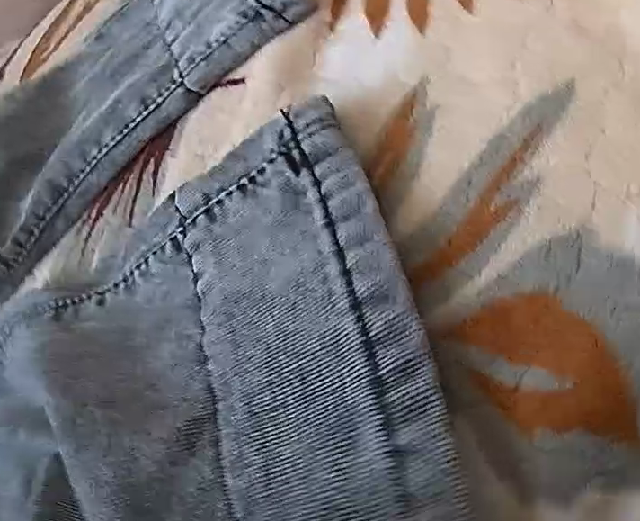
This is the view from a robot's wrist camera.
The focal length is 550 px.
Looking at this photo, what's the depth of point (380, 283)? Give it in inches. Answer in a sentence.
The depth is 5.6 inches.
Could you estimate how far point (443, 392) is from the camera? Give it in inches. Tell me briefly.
Maybe 5.3 inches.
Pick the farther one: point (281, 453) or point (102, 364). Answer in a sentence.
Point (102, 364), it's more distant.
